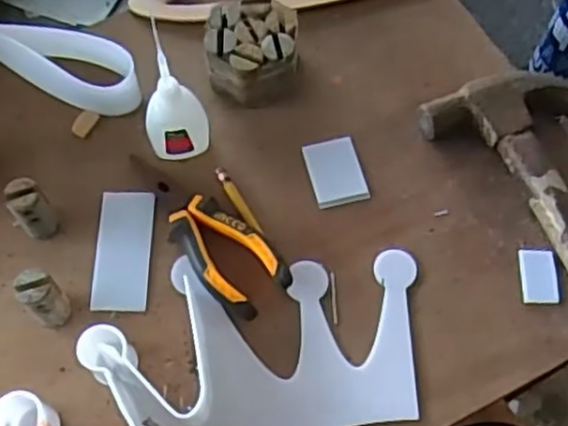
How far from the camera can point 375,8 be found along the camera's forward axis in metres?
0.623

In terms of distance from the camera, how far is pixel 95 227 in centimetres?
52.8

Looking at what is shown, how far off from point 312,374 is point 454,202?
6.59 inches

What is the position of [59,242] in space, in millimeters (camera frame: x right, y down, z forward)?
(-166, 22, 526)

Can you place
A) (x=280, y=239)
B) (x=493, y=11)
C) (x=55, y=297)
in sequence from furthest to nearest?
(x=493, y=11), (x=280, y=239), (x=55, y=297)

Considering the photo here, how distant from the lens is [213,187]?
0.538 metres

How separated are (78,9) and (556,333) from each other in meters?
0.481

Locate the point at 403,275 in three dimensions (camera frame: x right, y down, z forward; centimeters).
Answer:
(8.4, 4.4, 50.7)

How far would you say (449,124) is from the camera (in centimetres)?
54.5

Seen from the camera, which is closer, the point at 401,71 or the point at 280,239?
the point at 280,239

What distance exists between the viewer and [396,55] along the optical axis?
60.1 cm

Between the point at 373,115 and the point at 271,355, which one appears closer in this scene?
the point at 271,355

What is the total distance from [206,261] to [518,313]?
0.717ft

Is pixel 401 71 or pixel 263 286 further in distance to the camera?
pixel 401 71

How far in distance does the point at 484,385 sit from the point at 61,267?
30.4 cm

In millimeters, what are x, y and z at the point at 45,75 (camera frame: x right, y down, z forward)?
(-187, -108, 558)

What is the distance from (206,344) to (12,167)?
0.699 ft

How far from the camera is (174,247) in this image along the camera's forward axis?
20.48 inches

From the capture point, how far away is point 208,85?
1.908 ft

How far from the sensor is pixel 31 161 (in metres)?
0.554

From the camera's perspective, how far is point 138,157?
0.554 m

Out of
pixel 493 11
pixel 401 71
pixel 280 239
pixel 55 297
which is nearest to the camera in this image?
pixel 55 297

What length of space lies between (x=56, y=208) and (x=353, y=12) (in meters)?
0.299
